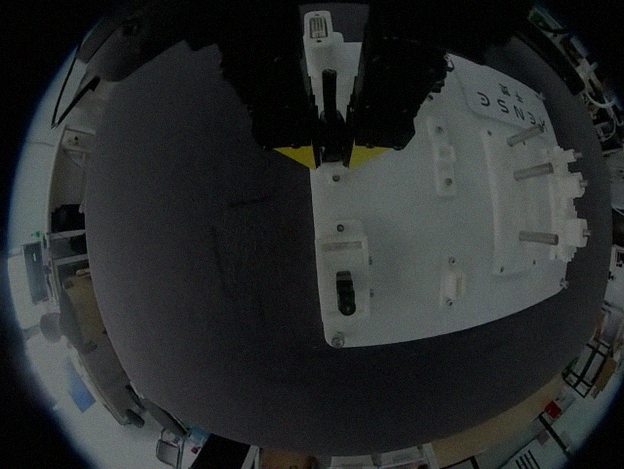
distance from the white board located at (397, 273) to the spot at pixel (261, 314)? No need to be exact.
11 centimeters.

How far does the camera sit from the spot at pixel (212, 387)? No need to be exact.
17 centimeters.

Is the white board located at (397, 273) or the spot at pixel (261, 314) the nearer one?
The white board located at (397, 273).

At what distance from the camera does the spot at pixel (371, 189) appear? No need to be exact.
13 centimeters.

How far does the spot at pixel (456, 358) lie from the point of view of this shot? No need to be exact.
14 centimeters.

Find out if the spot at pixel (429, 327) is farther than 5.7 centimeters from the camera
Yes.

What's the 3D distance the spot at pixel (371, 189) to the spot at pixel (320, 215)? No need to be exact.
4 centimeters.

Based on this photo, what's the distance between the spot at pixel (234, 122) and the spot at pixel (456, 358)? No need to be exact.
29 centimeters.

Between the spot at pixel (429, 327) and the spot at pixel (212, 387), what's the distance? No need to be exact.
24 centimeters.

